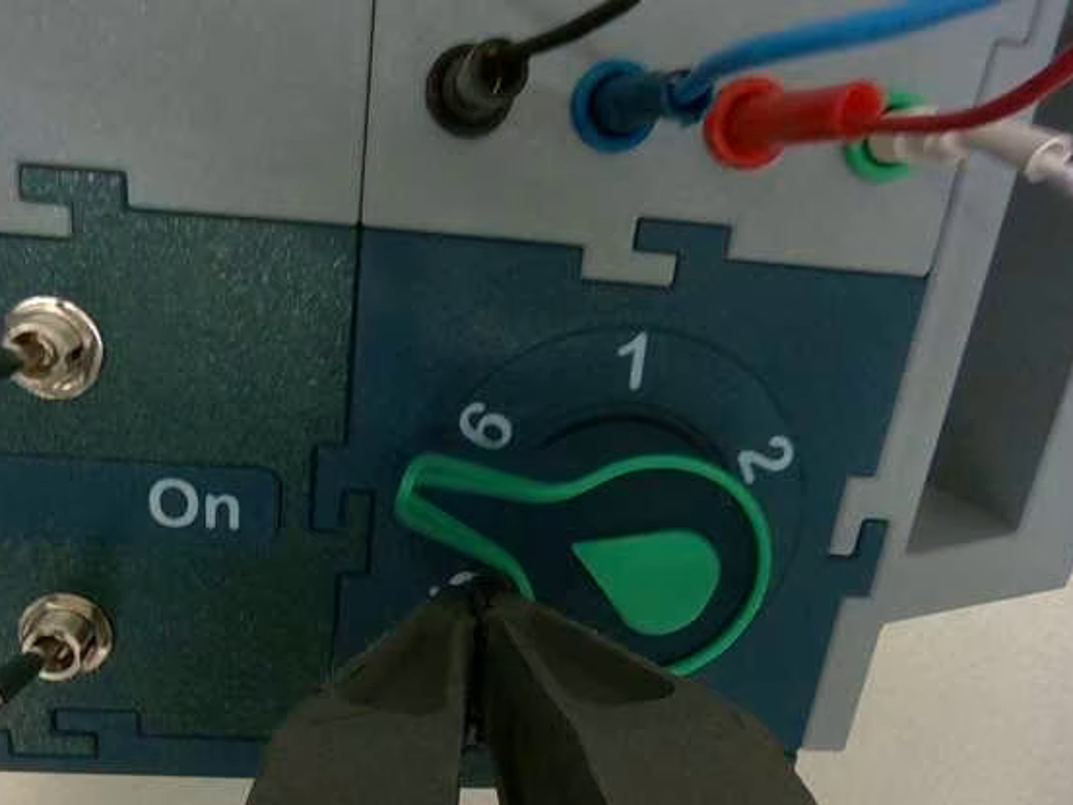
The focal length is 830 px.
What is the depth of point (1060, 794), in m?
0.299
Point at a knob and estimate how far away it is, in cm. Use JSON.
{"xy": [654, 575], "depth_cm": 13.2}
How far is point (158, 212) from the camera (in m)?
0.130
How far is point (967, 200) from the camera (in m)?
0.138
